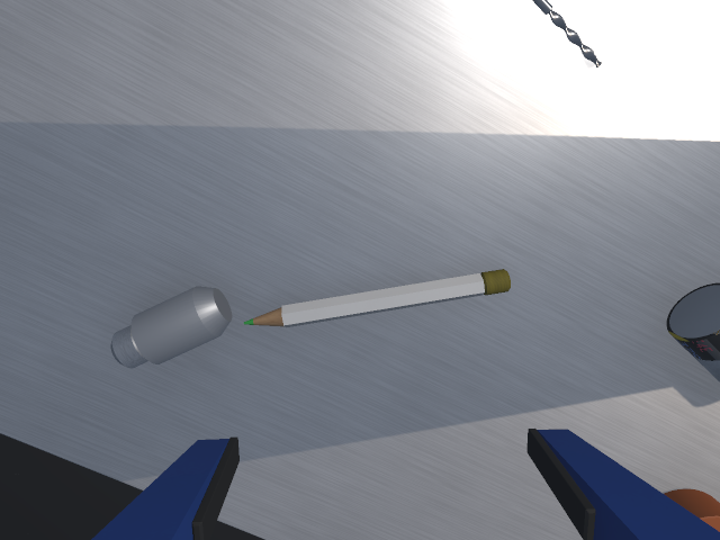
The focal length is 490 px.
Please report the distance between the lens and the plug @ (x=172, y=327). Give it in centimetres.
19.9 centimetres
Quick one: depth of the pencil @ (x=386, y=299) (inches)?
8.5 inches
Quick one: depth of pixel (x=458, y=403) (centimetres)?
23.8 centimetres
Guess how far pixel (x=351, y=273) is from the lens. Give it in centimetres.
22.2 centimetres
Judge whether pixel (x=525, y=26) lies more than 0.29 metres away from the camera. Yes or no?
no
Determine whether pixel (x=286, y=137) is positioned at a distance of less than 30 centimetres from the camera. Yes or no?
yes
